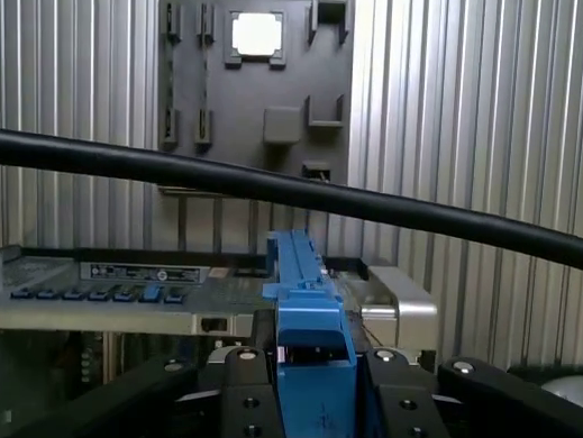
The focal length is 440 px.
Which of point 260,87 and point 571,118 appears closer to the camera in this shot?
point 260,87

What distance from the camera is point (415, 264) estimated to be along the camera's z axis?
508 millimetres

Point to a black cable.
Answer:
(249, 181)

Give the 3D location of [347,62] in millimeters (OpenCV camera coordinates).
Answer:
(60, -169, 474)

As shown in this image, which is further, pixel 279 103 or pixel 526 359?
pixel 526 359

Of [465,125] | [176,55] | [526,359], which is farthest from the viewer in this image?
[526,359]

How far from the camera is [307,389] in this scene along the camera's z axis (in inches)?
4.50

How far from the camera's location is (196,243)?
492 millimetres

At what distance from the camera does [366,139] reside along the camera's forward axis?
0.490 meters

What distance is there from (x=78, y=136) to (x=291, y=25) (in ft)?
0.857

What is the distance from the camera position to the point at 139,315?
32.8 centimetres

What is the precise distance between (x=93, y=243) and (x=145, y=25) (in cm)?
24.5

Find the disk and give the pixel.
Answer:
(304, 282)

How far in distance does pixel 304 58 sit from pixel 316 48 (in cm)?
1.6

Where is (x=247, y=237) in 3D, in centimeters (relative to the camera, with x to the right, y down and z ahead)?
(-4.9, 2.1, 49.5)

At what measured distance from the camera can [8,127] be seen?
18.37 inches

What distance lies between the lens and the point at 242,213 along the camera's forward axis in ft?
1.611

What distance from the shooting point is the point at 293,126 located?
339 mm

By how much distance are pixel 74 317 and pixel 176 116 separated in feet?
0.764
